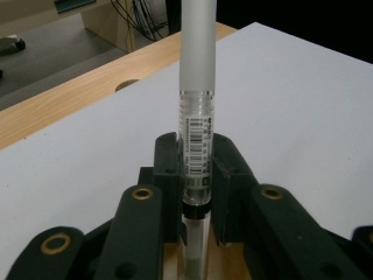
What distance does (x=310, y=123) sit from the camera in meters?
0.277

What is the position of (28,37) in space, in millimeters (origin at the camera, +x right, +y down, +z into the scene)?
(-1119, -724, 1690)

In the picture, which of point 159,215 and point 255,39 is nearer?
point 159,215

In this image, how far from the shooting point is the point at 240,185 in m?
0.077

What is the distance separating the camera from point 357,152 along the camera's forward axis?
0.251 m

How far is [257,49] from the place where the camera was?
0.382 metres

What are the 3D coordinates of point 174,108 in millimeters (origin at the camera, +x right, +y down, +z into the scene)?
(-15, -35, 288)

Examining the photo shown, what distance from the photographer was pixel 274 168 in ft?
0.769

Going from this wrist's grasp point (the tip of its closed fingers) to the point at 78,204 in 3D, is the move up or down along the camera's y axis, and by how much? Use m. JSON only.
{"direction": "down", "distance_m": 0.046}

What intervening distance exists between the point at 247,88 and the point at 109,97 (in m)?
0.168

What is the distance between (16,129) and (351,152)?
360mm

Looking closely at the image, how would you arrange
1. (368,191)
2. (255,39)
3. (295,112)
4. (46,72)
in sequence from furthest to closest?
(46,72)
(255,39)
(295,112)
(368,191)

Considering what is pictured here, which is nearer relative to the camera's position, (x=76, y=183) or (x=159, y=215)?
(x=159, y=215)

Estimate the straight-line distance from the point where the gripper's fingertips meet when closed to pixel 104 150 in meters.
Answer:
0.151

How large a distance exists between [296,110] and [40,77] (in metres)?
1.474

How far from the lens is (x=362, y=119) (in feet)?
0.926

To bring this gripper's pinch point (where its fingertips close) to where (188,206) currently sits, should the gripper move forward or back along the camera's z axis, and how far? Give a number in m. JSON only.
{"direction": "back", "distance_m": 0.025}

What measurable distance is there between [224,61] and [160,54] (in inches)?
4.39

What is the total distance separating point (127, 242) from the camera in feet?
0.173

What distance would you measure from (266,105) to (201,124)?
23.0cm

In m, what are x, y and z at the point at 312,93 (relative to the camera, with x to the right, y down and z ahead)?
(0.148, -0.054, 0.311)

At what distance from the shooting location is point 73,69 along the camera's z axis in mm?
1438

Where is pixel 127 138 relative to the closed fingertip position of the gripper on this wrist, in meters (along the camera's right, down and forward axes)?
(-0.060, -0.009, 0.140)

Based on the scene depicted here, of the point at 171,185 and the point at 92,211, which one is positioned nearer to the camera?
the point at 171,185

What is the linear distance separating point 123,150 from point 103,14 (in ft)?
5.417

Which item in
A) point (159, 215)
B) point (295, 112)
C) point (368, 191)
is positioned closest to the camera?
point (159, 215)

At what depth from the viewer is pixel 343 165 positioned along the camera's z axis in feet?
0.787
